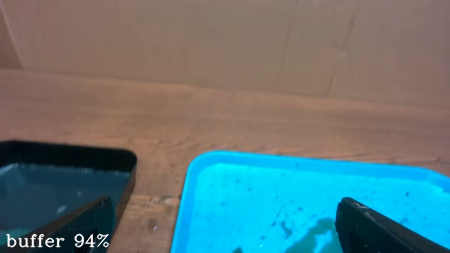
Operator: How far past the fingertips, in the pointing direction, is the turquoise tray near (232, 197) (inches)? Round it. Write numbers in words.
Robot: Six inches.
